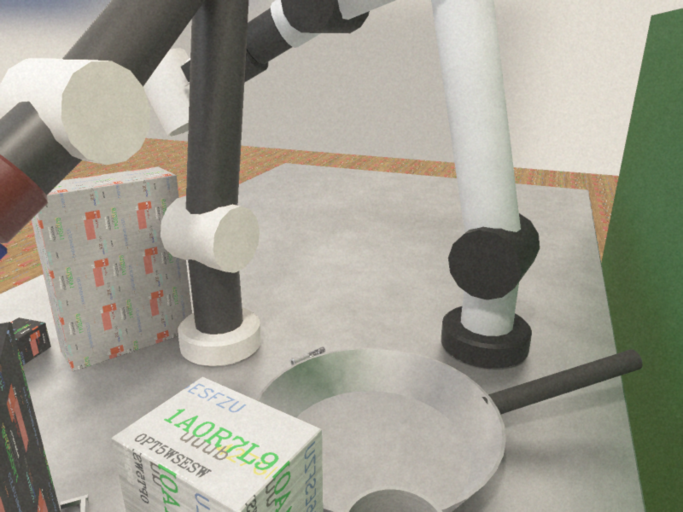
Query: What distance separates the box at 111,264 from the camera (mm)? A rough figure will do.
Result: 646
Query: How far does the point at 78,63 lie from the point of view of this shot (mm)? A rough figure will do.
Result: 404
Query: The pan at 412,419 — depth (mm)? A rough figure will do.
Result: 571
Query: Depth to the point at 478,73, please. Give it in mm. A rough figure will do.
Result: 578
